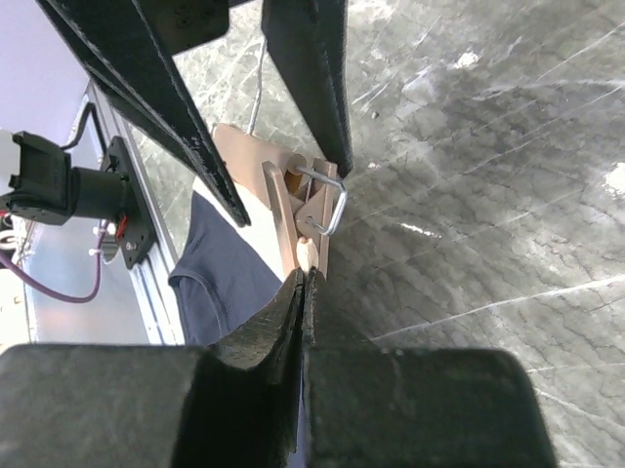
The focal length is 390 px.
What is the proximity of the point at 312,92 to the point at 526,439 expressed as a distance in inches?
5.51

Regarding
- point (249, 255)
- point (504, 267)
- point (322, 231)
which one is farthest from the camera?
point (249, 255)

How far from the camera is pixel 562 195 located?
0.182m

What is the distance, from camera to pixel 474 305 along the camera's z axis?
205 mm

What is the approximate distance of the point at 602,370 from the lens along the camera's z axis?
167mm

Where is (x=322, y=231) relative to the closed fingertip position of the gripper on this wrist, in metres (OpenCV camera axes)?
(0.006, -0.019, 0.001)

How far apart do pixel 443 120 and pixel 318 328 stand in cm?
17.8

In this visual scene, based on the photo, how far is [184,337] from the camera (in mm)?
391

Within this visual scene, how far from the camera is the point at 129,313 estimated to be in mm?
484

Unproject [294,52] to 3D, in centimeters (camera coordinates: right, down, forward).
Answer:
(-1.0, -6.9, 14.6)

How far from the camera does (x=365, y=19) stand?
271 mm

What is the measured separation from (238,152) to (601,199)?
0.177 m

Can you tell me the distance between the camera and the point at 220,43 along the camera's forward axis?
15.63 inches

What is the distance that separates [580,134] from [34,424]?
0.217 metres

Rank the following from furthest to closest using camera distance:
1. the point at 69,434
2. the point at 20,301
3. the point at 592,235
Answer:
the point at 20,301 → the point at 592,235 → the point at 69,434

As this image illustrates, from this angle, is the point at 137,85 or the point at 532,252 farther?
the point at 532,252

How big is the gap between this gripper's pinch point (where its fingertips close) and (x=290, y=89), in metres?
0.082

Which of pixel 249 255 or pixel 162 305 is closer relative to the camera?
pixel 249 255

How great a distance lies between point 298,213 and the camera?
150 millimetres

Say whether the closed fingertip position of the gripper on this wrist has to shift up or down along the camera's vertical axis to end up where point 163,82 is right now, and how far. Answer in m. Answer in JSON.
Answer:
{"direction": "up", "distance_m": 0.062}

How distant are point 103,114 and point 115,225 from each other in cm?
22.3

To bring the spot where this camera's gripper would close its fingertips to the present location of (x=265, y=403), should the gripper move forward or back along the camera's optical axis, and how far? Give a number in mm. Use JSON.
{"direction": "back", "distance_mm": 98}

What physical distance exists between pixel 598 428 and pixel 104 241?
1.846ft

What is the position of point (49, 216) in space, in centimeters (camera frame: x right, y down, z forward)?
(-30.4, -1.7, 42.8)

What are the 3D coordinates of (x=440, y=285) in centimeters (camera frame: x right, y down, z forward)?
(6.9, 3.0, 21.9)

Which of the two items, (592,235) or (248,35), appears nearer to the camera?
(592,235)

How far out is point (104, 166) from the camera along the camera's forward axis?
54.1 centimetres
